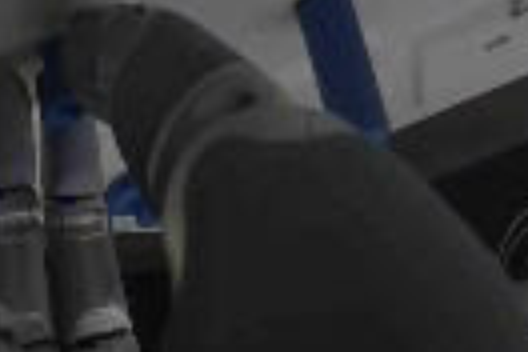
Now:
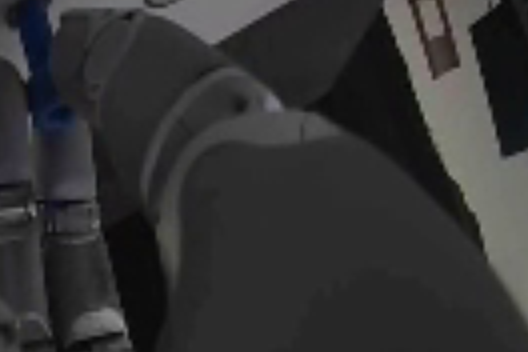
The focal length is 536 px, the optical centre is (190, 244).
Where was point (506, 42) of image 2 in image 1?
out of view
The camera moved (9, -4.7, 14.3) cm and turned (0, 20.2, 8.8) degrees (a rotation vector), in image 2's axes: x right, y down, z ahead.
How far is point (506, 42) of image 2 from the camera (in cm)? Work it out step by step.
In image 1: out of view, so can't triangulate
Depth ≈ 127.7 cm
